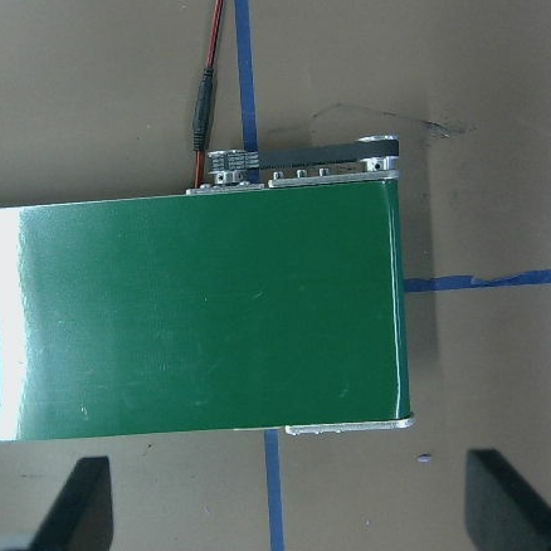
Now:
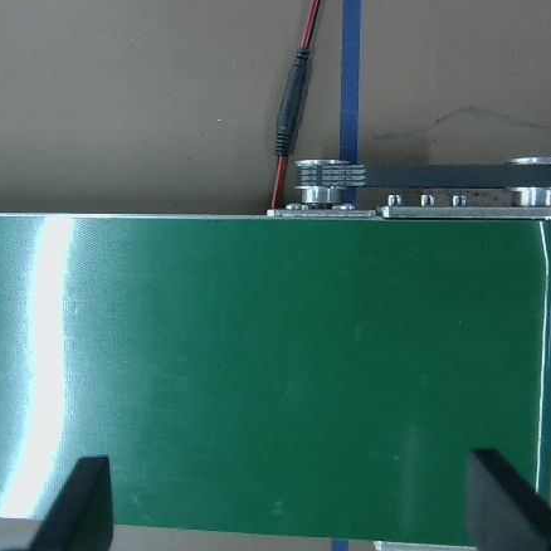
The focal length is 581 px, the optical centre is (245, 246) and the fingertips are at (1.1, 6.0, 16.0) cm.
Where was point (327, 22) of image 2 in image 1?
[226, 46]
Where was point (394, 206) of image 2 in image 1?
[277, 179]
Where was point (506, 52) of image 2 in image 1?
[361, 60]
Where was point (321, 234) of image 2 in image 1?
[226, 204]
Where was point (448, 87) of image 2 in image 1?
[321, 90]
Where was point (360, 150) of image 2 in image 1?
[259, 142]
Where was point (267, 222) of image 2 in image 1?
[185, 198]
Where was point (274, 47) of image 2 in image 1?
[186, 68]
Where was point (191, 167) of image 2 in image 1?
[129, 165]
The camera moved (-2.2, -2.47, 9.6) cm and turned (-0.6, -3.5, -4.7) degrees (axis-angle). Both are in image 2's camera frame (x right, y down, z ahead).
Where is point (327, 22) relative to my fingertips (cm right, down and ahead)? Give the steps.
In image 1: (226, 46)
Lens distortion: small
Without the rotation = (226, 46) rotated by (0.6, 3.5, 4.7) degrees = (278, 40)
Shift in x = 278 - 327 = -49 px
Pixels from centre = 278 - 245 = 33 px
Depth = (focal length * move right - pixels from centre * move ahead) / shift = (581 * (-2.2) - 33 * 9.6) / (-49) = (-1278.2 - 316.8) / (-49) = -1595 / (-49) = 32.6 cm
Right of the camera = (x - centre x) * depth / focal length = (327 - 245) * 32.6 / 581 = 4.6 cm
Down from the camera = (y - centre y) * depth / focal length = (22 - 246) * 32.6 / 581 = -12.6 cm
From the fingertips = (right, down, depth) - fingertips = (4.6, -12.6, 32.6) - (1.1, 6.0, 16.0) = (3.5, -18.6, 16.6) cm
Would the fingertips close on that exact spot? no
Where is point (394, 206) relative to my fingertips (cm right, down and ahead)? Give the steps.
In image 1: (277, 179)
Lens distortion: small
Without the rotation = (277, 179) rotated by (0.6, 3.5, 4.7) degrees = (318, 177)
Shift in x = 318 - 394 = -76 px
Pixels from centre = 318 - 245 = 73 px
Depth = (focal length * move right - pixels from centre * move ahead) / shift = (581 * (-2.2) - 73 * 9.6) / (-76) = (-1278.2 - 700.8) / (-76) = -1979 / (-76) = 26.0 cm
Right of the camera = (x - centre x) * depth / focal length = (394 - 245) * 26.0 / 581 = 6.7 cm
Down from the camera = (y - centre y) * depth / focal length = (206 - 246) * 26.0 / 581 = -1.8 cm
From the fingertips = (right, down, depth) - fingertips = (6.7, -1.8, 26.0) - (1.1, 6.0, 16.0) = (5.6, -7.8, 10.0) cm
Would the fingertips close on that exact spot? no
